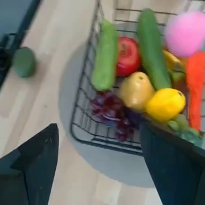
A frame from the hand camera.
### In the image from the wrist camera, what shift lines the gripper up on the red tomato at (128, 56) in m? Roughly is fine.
0.08 m to the right, 0.01 m up

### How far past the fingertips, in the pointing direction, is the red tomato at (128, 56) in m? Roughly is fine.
0.27 m

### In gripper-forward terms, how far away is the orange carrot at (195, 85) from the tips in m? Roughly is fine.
0.20 m

